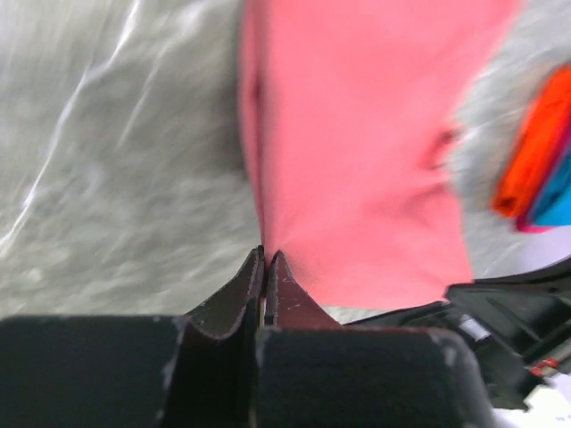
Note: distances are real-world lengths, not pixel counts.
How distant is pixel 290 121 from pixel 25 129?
15.3cm

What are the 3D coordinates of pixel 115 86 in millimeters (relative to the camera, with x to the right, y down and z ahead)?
(-90, -69, 185)

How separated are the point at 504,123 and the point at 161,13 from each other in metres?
0.42

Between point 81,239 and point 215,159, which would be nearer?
point 81,239

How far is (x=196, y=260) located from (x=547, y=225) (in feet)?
1.64

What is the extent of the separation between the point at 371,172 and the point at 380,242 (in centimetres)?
6.4

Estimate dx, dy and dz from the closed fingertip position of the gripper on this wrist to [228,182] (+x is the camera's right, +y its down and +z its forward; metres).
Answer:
(-0.033, -0.042, 0.099)

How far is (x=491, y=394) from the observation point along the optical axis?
0.44m

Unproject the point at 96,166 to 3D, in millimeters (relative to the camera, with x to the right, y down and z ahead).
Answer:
(-106, -28, 196)

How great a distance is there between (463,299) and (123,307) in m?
0.28

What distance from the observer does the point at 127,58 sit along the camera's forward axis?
182 mm

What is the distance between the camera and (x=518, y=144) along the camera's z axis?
0.47 metres

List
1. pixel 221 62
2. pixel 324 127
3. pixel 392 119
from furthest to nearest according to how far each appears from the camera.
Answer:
pixel 392 119 → pixel 324 127 → pixel 221 62

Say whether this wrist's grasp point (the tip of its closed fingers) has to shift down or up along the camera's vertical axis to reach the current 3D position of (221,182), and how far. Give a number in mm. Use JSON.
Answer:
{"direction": "up", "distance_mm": 42}

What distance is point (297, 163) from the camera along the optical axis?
0.26 meters

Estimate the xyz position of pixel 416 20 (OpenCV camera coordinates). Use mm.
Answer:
(103, -153, 271)

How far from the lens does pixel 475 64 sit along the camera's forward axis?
0.34m

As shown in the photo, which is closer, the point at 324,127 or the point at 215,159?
the point at 215,159

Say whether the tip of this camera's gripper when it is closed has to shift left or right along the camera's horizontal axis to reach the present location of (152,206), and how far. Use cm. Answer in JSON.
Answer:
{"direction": "left", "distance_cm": 7.9}

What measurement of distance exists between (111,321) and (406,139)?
1.045 ft

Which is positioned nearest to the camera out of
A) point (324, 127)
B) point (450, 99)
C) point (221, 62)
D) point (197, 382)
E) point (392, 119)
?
point (197, 382)

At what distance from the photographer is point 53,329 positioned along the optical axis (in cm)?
3.3

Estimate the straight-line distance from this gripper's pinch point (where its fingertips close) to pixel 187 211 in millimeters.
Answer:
111

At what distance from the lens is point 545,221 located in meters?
0.49

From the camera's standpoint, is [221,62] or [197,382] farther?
[221,62]

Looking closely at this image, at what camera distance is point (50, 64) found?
0.17 metres

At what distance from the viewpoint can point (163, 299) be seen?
0.853ft
